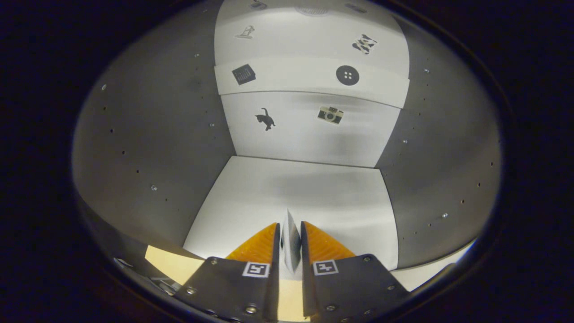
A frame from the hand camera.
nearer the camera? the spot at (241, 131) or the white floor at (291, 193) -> The white floor at (291, 193)
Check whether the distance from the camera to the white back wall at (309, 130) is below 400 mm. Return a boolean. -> True
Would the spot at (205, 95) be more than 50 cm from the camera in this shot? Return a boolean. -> False
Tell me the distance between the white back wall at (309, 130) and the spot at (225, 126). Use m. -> Approximately 0.180 m
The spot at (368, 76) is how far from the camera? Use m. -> Approximately 0.179 m
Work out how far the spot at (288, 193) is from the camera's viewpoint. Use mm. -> Approximately 255 mm
